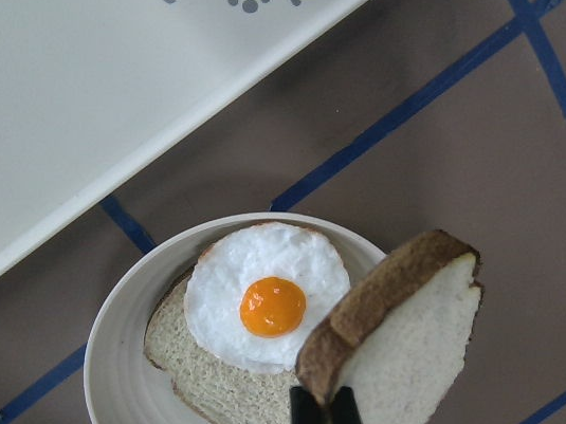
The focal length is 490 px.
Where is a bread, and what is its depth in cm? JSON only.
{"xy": [399, 336], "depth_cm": 16.3}
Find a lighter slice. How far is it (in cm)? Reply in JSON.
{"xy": [199, 356], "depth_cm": 27.9}
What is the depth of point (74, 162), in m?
0.26
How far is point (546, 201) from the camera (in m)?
0.30
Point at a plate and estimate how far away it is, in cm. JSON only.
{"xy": [114, 379], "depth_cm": 28.0}
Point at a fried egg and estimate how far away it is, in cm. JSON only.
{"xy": [273, 305], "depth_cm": 26.1}
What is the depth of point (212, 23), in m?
0.25
